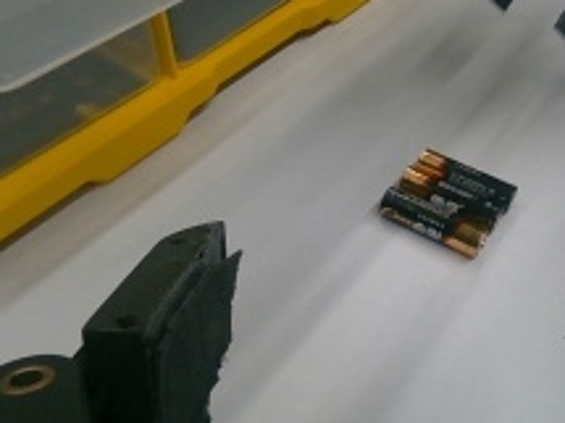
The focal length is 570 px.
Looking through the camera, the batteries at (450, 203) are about 25.8 cm away.
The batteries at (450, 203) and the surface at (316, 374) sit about 10.1 cm from each other.
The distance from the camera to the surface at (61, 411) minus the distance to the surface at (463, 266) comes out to -18.4 cm.
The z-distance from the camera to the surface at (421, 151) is 29.8 cm.
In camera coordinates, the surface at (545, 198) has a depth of 27.2 cm.
